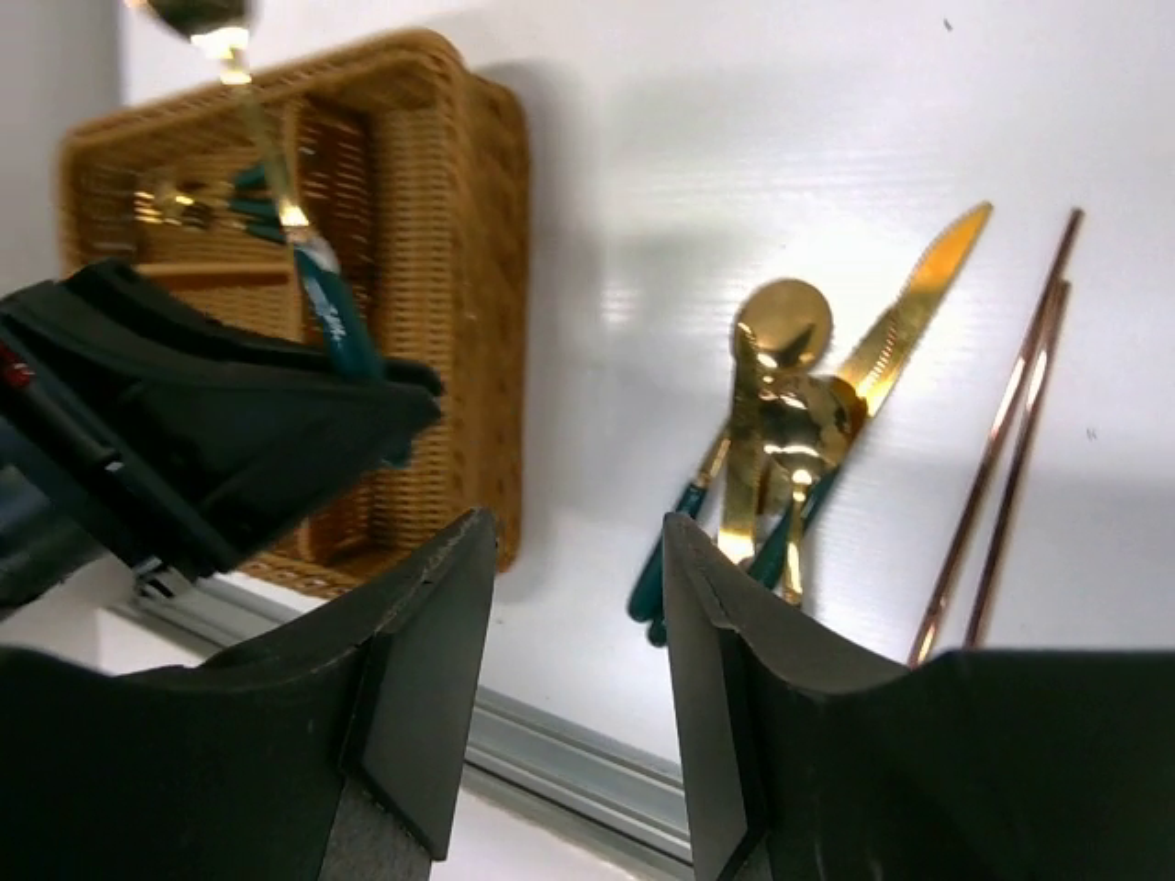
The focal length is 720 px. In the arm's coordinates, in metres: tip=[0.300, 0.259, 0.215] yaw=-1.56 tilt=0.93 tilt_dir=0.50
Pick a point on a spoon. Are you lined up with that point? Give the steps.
Spoon: pixel (783, 340)
Where the gripper would land if lowered vertically: (818, 452)
Gap right in the image ≈ -0.024 m
Gap up in the image ≈ 0.046 m
Image right, in the arm's axes = (cos(yaw), sin(yaw)) = (cos(-1.56), sin(-1.56)) = (0.011, -1.000)
Image up, in the arm's axes = (-sin(yaw), cos(yaw)) = (1.000, 0.011)
Move = gap right × image right + gap up × image up = -0.024 × (0.011, -1.000) + 0.046 × (1.000, 0.011) = (0.046, 0.025) m
New position = tip + move = (0.300, 0.259) + (0.046, 0.025) = (0.346, 0.284) m
Distance to move = √(0.046² + 0.025²) = 0.052 m
Lined up (within 0.02 m)? 0.052 ≥ 0.02, so no
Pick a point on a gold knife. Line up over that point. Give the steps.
Gold knife: pixel (918, 303)
Where the gripper would land if lowered vertically: (818, 452)
Gap right in the image ≈ 0.032 m
Gap up in the image ≈ 0.061 m
Image right, in the arm's axes = (cos(yaw), sin(yaw)) = (cos(-1.56), sin(-1.56)) = (0.011, -1.000)
Image up, in the arm's axes = (-sin(yaw), cos(yaw)) = (1.000, 0.011)
Move = gap right × image right + gap up × image up = 0.032 × (0.011, -1.000) + 0.061 × (1.000, 0.011) = (0.061, -0.031) m
New position = tip + move = (0.300, 0.259) + (0.061, -0.031) = (0.361, 0.228) m
Distance to move = √(0.061² + (-0.031)²) = 0.068 m
Already lined up (within 0.02 m)? 0.068 ≥ 0.02, so no
